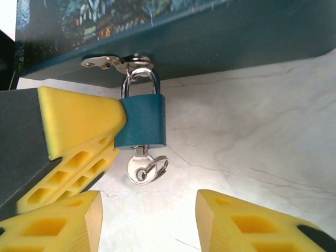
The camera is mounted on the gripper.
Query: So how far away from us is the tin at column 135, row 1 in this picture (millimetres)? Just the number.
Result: 77
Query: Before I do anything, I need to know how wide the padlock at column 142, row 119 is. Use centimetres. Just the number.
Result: 1.9
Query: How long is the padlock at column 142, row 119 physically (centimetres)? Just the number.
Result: 3.8
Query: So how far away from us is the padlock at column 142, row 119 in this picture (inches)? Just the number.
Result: 4.2
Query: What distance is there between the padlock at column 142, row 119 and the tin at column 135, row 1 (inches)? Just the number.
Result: 2.0
